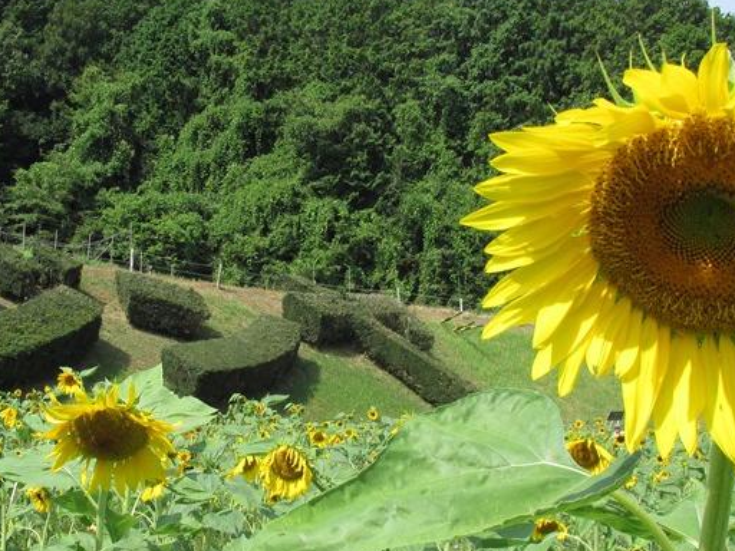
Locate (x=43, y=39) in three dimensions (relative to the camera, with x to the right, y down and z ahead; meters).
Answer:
(-20.05, -14.63, 58.95)

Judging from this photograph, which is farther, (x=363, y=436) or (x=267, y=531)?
(x=363, y=436)

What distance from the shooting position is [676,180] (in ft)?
3.29

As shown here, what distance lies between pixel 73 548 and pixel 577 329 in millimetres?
1336

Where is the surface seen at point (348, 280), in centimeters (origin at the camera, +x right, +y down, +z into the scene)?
(-87, 23, 4147)

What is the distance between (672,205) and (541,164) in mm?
138

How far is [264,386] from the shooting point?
19.5m

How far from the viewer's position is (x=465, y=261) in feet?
139

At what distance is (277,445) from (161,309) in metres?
18.9

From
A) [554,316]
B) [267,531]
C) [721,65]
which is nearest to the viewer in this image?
[267,531]

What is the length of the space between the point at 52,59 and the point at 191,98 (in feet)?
31.7

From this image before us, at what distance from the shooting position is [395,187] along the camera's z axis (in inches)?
1871

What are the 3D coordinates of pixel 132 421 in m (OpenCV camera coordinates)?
(-0.46, 0.29, 1.85)

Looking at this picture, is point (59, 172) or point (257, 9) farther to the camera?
point (257, 9)

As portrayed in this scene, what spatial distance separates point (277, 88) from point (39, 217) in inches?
638

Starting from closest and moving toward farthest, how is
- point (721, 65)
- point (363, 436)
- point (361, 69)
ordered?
point (721, 65)
point (363, 436)
point (361, 69)

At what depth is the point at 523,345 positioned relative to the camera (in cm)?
2928

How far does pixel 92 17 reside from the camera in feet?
198

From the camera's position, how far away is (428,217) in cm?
4397

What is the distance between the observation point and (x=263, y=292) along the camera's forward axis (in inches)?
1132

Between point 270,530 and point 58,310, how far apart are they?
18307 mm

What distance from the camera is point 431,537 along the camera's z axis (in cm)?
62

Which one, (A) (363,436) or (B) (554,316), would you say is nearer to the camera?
(B) (554,316)
